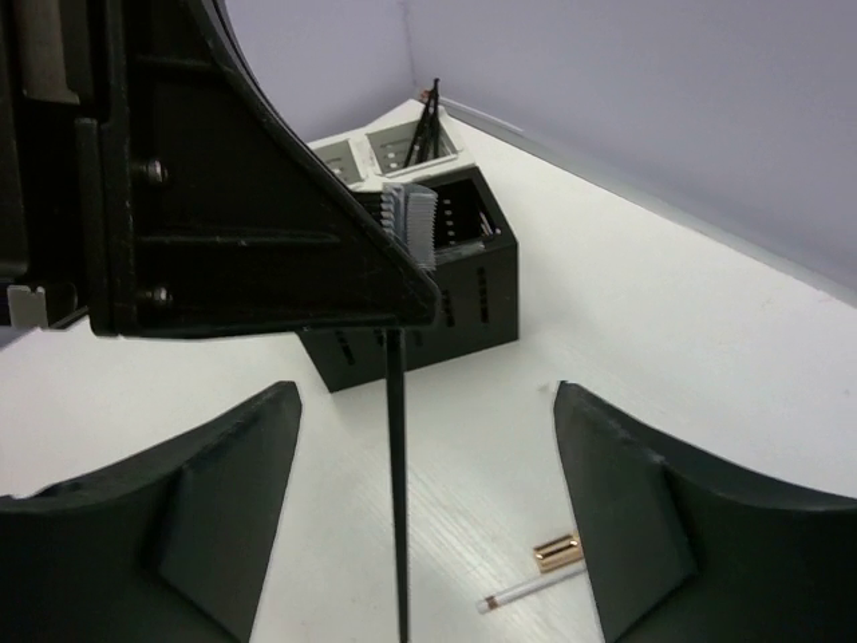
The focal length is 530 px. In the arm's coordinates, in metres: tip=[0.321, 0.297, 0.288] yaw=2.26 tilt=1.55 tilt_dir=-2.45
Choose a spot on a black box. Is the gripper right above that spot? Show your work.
Black box: at (477, 261)
Spot straight below the gripper: (479, 607)
Offset right in the picture: about 0.017 m
Offset up in the picture: about 0.217 m
Picture right, in the arm's axes = (cos(yaw), sin(yaw)) = (cos(2.26), sin(2.26)) = (-0.636, 0.772)
Picture up, in the arm's axes = (-sin(yaw), cos(yaw)) = (-0.772, -0.636)
Move = offset right * picture right + offset up * picture up = 0.017 * (-0.636, 0.772) + 0.217 * (-0.772, -0.636) = (-0.178, -0.125) m
Goal = tip + move = (0.321, 0.297) + (-0.178, -0.125) = (0.143, 0.172) m
Length of the move = sqrt((-0.178)^2 + (-0.125)^2) = 0.218 m
Lined up (within 0.02 m)? 0.218 >= 0.02, so no
